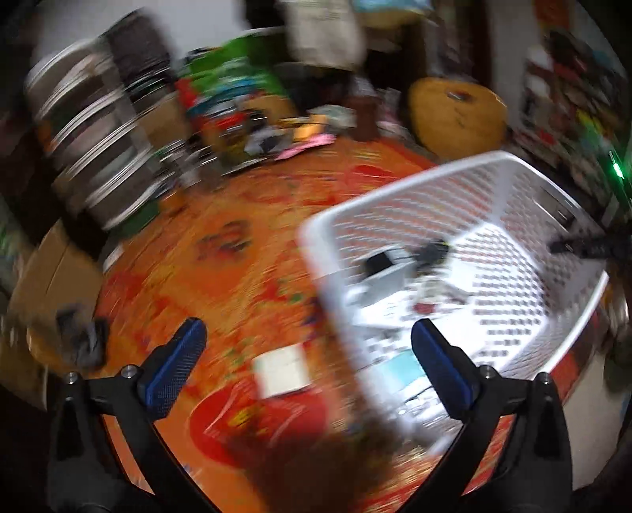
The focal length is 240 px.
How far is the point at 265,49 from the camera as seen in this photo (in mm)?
853

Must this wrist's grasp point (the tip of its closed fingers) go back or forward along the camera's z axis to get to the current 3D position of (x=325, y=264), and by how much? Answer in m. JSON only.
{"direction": "forward", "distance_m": 0.044}

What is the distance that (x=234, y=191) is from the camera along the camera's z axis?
551mm

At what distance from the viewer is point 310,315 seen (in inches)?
11.53

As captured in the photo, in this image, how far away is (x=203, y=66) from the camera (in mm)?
791

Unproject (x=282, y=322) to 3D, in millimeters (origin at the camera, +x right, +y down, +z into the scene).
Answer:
(-33, 93, 295)

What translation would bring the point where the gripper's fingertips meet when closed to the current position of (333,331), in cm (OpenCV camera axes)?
(2.9, 6.2, 14.1)

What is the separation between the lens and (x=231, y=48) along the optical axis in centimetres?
74.8

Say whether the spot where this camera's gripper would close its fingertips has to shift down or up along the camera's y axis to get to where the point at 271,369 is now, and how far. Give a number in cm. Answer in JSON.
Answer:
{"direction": "down", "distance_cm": 9.0}

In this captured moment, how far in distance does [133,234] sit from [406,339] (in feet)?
2.28

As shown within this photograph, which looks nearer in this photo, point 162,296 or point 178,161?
point 162,296

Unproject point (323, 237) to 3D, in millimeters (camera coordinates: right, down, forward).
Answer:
(12, -10, 208)

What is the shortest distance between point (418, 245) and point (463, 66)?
2.16 m

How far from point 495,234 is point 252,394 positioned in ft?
1.30

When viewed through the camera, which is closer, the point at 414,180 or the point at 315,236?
the point at 315,236

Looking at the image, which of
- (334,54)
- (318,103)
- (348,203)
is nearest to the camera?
(348,203)

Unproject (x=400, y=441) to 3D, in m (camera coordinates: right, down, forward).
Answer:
(0.089, 0.188, 0.169)

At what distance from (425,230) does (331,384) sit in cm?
20.8

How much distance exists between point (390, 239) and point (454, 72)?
215.9cm

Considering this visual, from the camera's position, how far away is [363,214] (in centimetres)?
22.8

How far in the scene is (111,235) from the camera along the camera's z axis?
610mm

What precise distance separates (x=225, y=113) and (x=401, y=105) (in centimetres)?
76.1

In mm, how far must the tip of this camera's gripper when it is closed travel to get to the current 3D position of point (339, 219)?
112

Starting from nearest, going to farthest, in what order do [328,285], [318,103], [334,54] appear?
[328,285] < [334,54] < [318,103]

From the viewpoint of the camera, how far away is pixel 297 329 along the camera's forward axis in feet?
0.93

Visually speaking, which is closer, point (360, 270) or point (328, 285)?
point (328, 285)

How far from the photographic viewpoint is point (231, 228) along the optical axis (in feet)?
1.49
